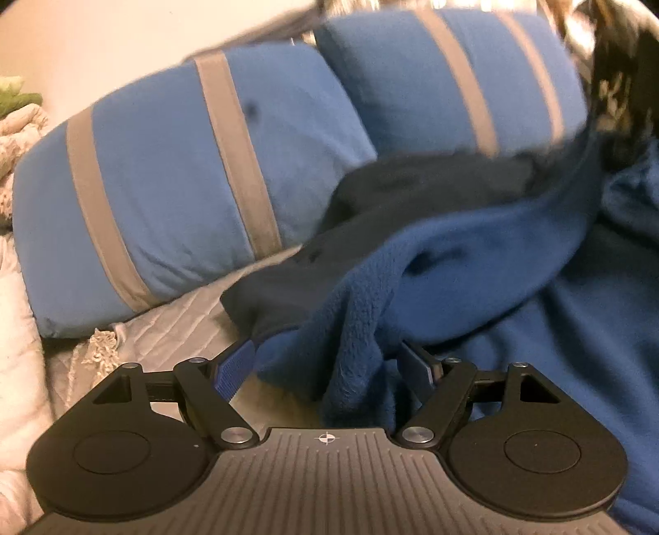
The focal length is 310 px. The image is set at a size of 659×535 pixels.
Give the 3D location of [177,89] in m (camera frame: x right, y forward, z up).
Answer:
(-0.202, 0.316, 0.247)

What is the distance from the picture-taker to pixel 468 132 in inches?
15.98

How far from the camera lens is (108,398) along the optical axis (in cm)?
7.1

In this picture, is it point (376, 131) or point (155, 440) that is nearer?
point (155, 440)

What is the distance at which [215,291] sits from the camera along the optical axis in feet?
1.18

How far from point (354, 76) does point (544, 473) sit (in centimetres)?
47.1

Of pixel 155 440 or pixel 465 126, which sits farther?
pixel 465 126

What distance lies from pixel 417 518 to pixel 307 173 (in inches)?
14.79

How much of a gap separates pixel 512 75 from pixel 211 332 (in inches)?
24.25

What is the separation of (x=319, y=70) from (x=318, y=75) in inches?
0.53

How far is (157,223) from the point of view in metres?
0.33

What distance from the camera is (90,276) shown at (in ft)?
1.02

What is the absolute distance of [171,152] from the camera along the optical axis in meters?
0.32

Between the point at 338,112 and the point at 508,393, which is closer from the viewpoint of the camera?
the point at 508,393

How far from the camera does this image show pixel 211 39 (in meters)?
0.53

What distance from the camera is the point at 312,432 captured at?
0.06 metres

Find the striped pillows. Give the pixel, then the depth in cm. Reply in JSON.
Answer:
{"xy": [173, 185], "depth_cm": 32.7}

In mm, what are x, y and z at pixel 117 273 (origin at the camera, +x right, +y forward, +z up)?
(-276, 329, 2)
